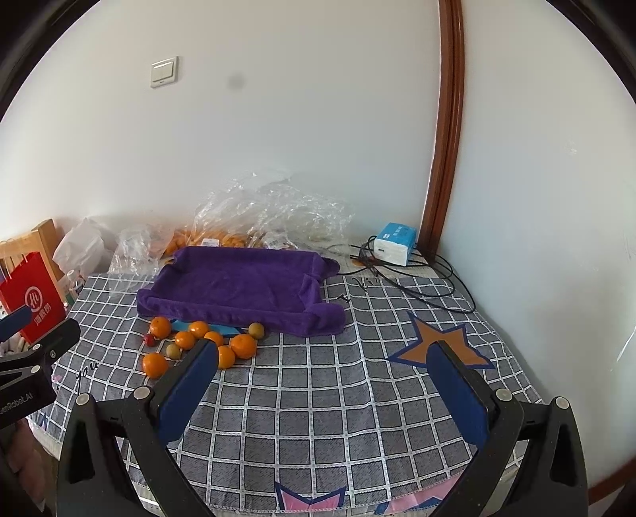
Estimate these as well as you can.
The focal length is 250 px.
> Of the blue-white box at x=396, y=242 and the tray at x=239, y=284, which sits deeper in the scene?
The blue-white box
> Please compare pixel x=497, y=125 and pixel x=425, y=170 and say which is nearer to the camera.
Pixel x=497, y=125
> Which is closer to the camera if you compare pixel x=487, y=280 and pixel x=400, y=369?
Pixel x=400, y=369
> ok so pixel x=215, y=339 and pixel x=325, y=217, which one is further away from the camera in this shot
Pixel x=325, y=217
> Please estimate how far the blue-white box at x=396, y=242 lies from pixel x=400, y=369.
About 331 mm
> Estimate the camera's range to pixel x=271, y=230.
About 606 mm
